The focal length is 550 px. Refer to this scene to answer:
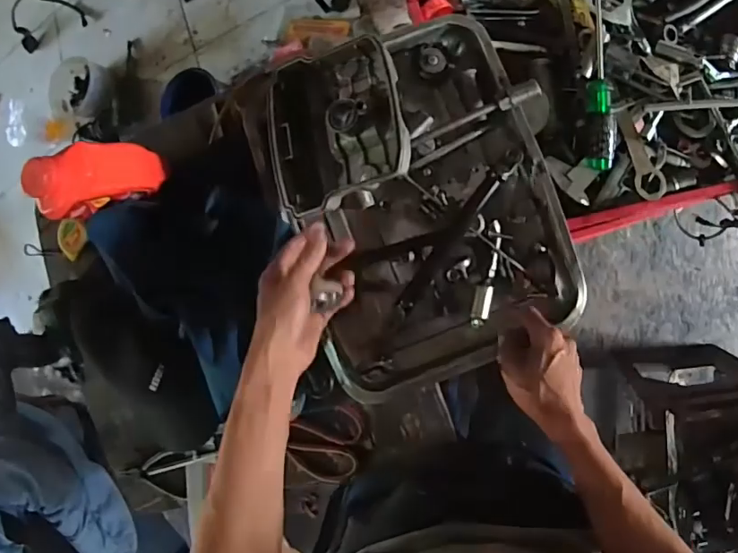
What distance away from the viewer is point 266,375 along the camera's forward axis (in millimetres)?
457

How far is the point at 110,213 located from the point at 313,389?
319mm

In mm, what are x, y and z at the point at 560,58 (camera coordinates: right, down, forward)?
(221, -269, 605)

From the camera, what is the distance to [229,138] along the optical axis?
0.651 metres

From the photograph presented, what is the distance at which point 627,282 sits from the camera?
1.242 meters

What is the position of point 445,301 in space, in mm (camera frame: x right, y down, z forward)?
(87, 28, 625)

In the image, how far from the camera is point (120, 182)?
57.3cm

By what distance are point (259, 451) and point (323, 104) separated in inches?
14.56

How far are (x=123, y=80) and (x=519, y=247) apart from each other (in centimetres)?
116.3

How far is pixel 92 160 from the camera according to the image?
0.506 meters

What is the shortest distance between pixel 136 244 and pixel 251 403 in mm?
266

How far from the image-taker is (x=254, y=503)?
0.400m

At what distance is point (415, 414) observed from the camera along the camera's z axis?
64.8 centimetres

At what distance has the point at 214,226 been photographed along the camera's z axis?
2.002ft

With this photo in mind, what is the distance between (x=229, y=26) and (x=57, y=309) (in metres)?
0.836

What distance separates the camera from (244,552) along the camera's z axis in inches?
14.69

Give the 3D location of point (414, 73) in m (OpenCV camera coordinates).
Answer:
(0.046, -0.236, 0.611)
